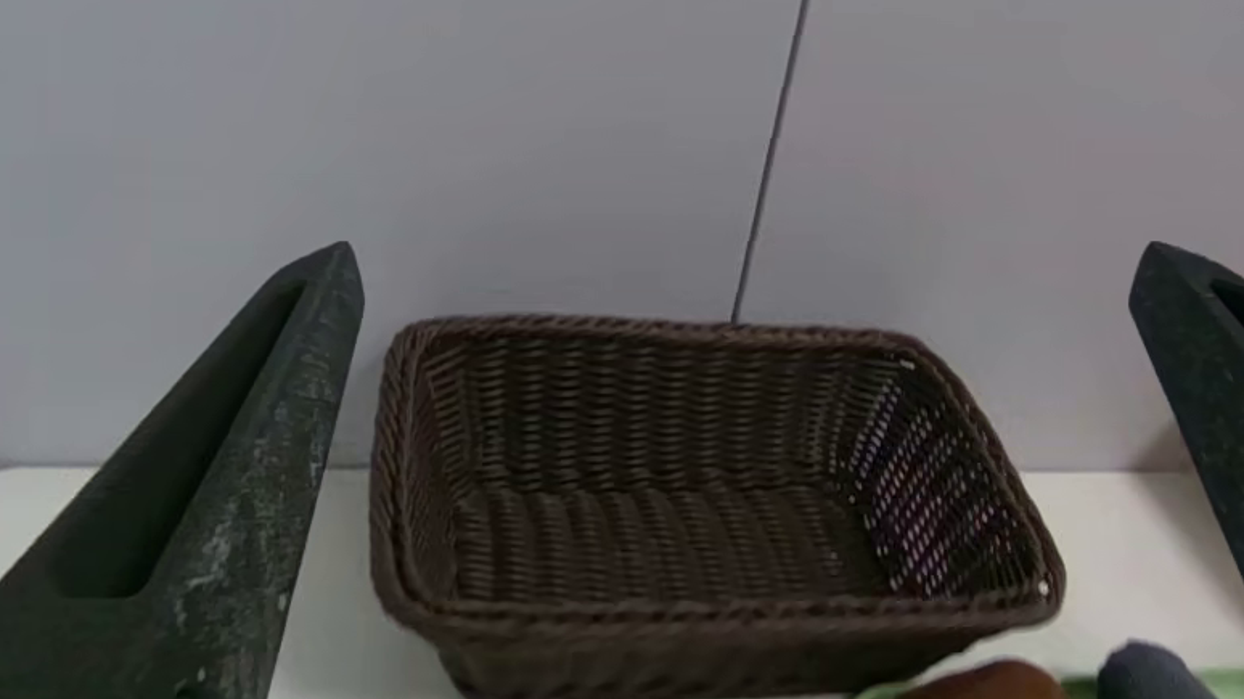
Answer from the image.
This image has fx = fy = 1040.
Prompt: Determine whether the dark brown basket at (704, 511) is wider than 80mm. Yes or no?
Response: Yes

